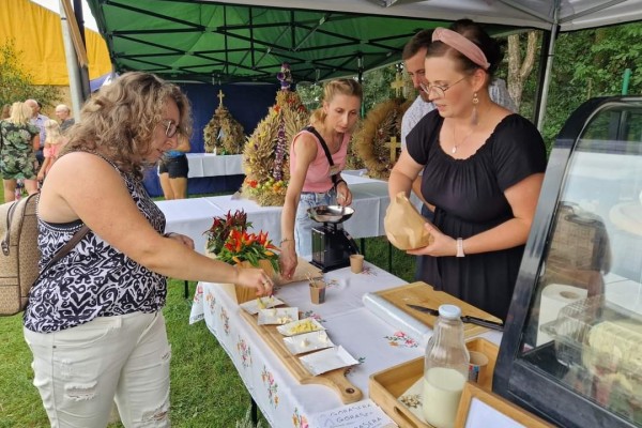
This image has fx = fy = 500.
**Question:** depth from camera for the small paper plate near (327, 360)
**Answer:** around 126 centimeters

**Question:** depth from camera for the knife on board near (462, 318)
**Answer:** around 138 centimeters

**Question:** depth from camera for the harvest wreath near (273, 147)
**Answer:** around 313 centimeters

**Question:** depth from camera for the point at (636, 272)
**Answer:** around 87 centimeters

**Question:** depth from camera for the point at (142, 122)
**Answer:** around 131 centimeters

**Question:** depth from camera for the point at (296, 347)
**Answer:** around 132 centimeters

